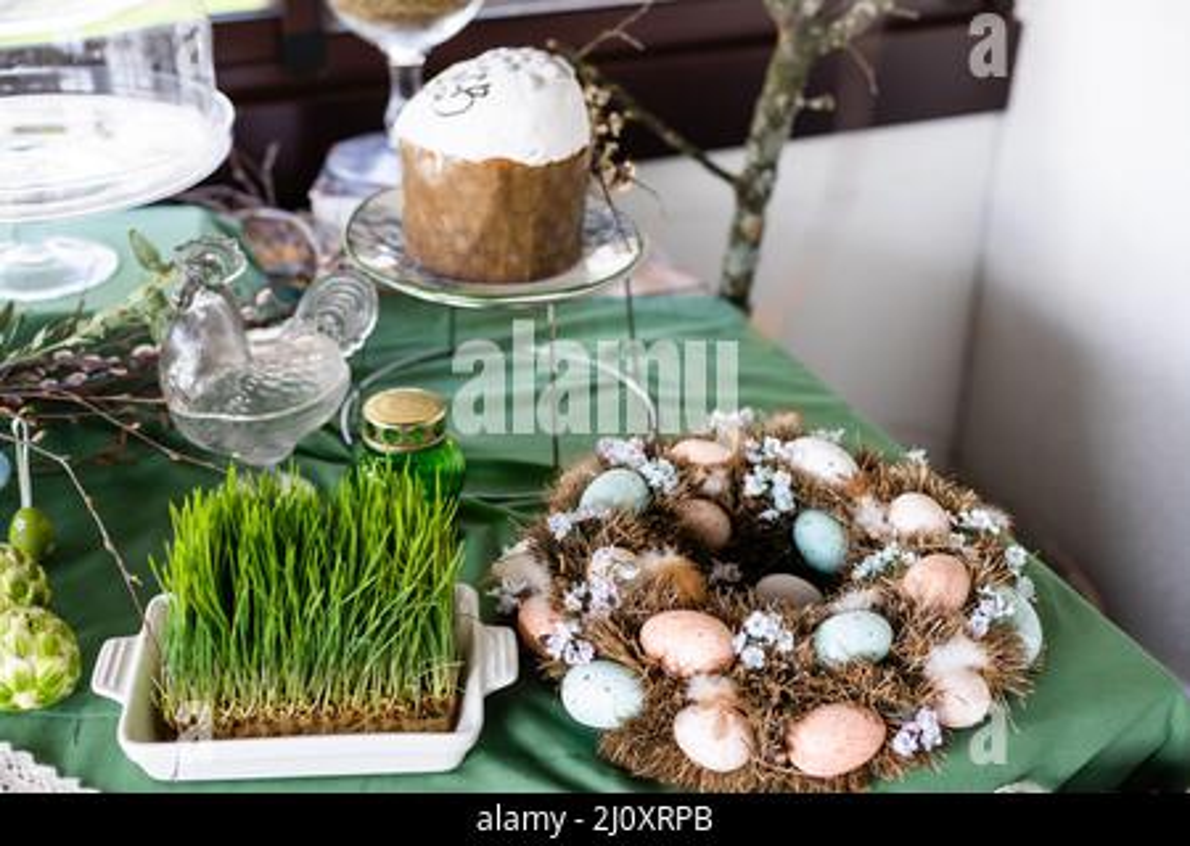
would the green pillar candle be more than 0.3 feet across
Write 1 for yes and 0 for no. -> 0
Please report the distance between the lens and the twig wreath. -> Around 4.4 feet.
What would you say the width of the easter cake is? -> Around 0.4 feet.
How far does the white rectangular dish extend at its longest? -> Around 0.8 feet.
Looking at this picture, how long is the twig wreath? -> Around 1.1 feet.
